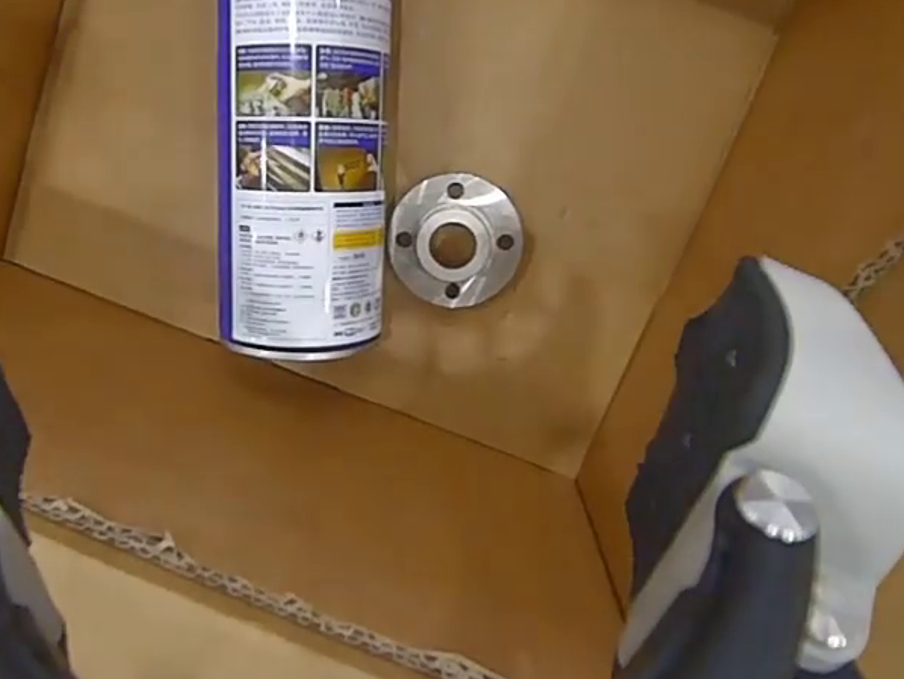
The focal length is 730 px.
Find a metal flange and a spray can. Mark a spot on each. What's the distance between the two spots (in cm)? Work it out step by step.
Metal flange: at (458, 245), depth ~ 30.8 cm
Spray can: at (307, 114), depth ~ 25.0 cm
Gap across the image ~ 7.3 cm
Depth gap = 30.8 - 25.0 = 5.8 cm
Straight-line distance = sqrt(gap across the image**2 + depth gap**2) = sqrt(7.3**2 + 5.8**2) = 9.3 cm
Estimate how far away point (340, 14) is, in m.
0.25
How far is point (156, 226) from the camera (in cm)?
33.2
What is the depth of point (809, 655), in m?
0.08
